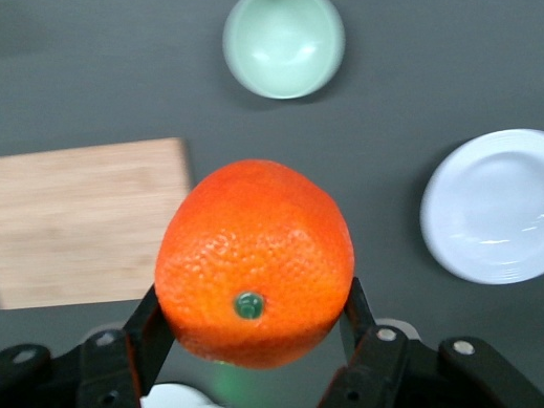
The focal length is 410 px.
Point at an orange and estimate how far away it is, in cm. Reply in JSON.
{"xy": [254, 269], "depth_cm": 12.0}
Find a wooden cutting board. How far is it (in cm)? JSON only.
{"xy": [69, 221], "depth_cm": 59.5}
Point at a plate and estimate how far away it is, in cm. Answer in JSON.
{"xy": [509, 202], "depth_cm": 56.6}
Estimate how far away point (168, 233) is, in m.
0.135
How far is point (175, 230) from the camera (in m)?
0.131
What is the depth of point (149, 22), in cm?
54.3
